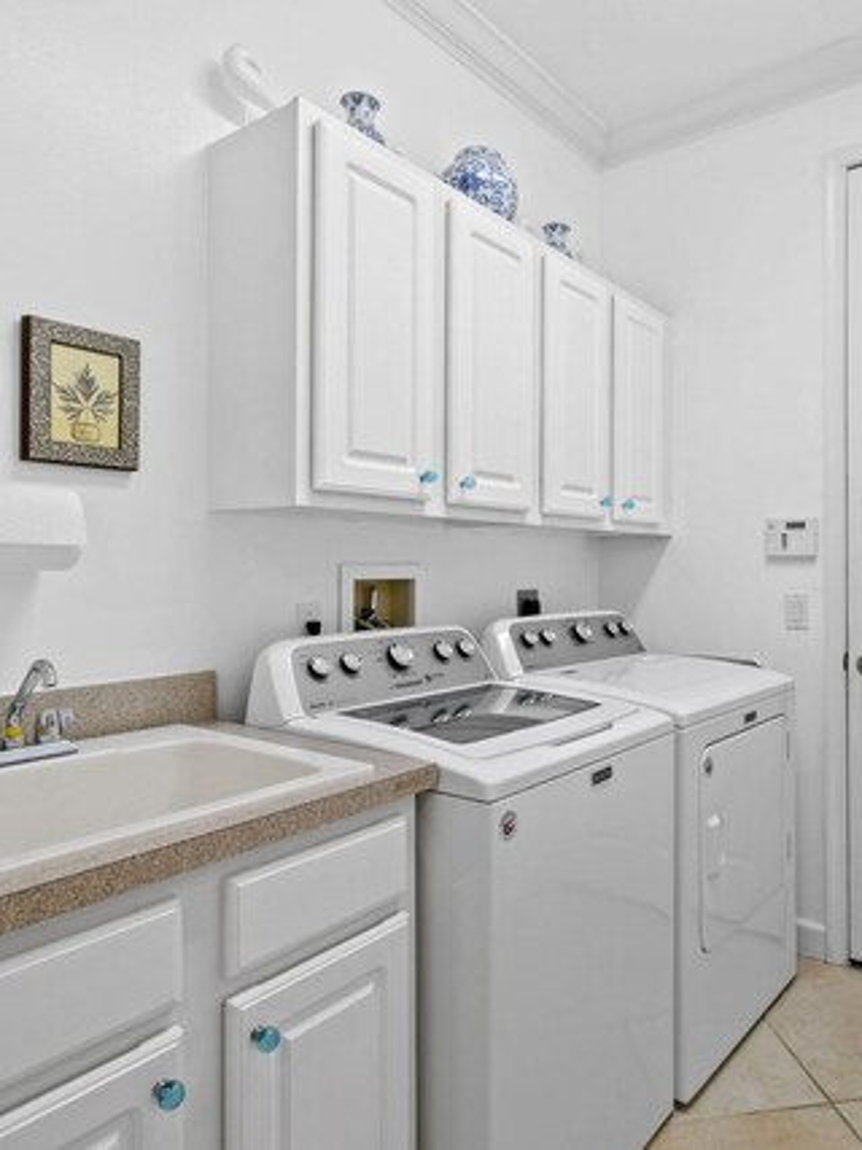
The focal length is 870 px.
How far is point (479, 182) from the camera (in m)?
2.250
